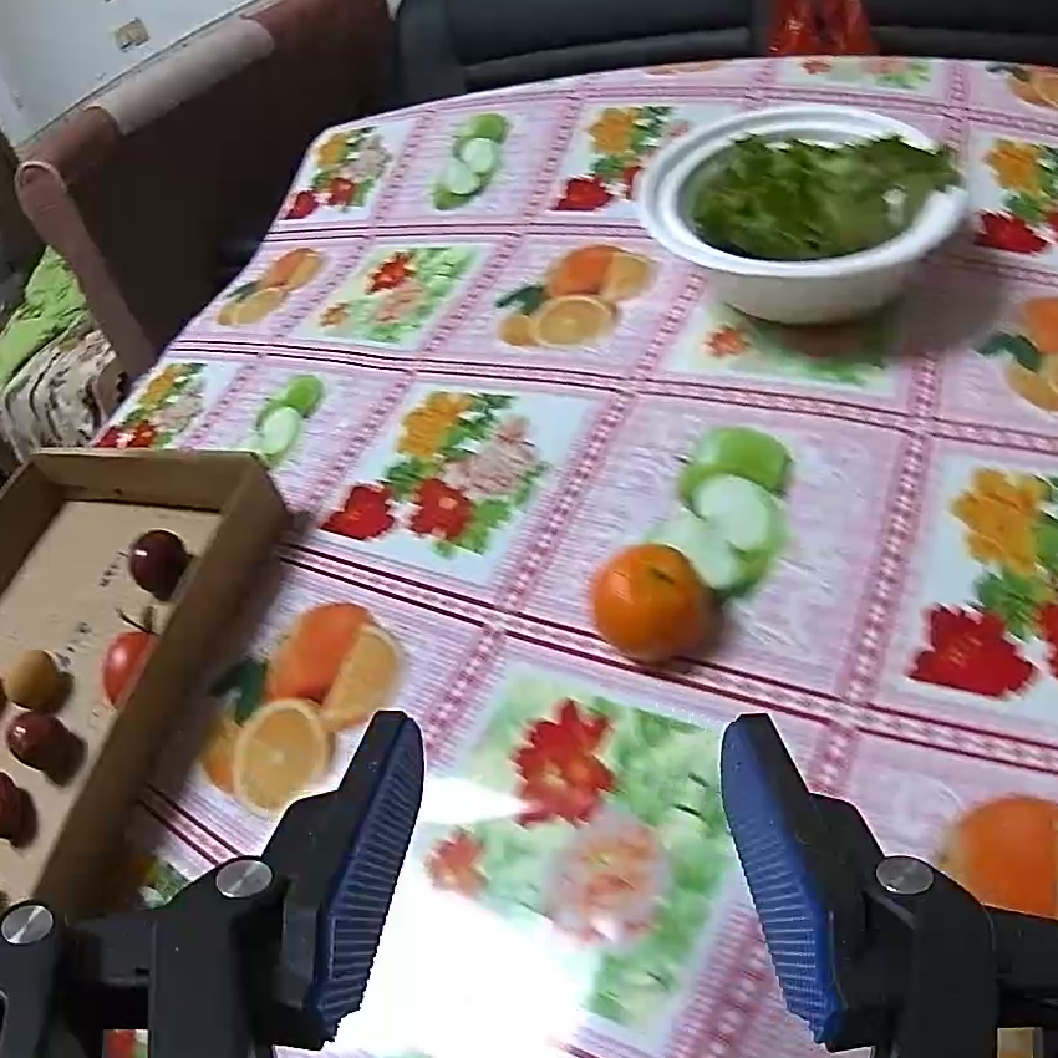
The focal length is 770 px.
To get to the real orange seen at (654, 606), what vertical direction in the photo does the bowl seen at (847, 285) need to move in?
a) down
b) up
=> a)
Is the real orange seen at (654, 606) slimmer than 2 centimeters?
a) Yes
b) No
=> b)
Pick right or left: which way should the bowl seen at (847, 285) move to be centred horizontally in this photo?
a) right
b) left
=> b)
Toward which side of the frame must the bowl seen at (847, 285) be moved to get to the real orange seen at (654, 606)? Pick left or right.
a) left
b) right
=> a)
